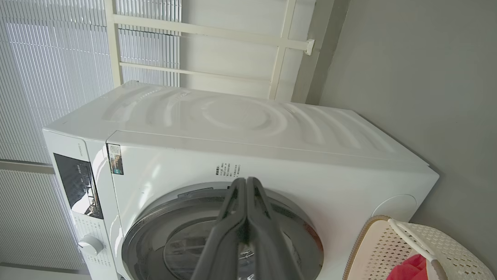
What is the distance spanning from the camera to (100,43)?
1.357m

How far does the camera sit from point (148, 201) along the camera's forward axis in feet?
1.494

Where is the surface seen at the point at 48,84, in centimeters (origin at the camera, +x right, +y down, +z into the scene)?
(-129.4, -36.7, 142.8)

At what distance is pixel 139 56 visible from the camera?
4.410 feet

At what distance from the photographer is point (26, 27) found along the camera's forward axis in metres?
1.305

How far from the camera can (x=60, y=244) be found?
189.9cm

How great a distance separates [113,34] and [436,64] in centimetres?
139.0

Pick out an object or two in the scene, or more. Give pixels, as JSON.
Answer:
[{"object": "window blinds", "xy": [15, 52]}]

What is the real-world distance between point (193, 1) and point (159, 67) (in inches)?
15.71

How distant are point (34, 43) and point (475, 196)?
208.7cm

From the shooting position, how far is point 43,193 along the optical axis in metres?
1.704

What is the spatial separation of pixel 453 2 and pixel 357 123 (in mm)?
364

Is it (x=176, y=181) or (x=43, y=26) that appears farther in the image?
(x=43, y=26)

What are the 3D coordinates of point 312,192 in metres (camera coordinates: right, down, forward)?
(0.134, 0.110, 0.471)

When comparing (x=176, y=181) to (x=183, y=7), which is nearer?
(x=176, y=181)

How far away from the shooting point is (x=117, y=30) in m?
1.230

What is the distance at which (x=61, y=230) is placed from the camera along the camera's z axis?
6.070ft
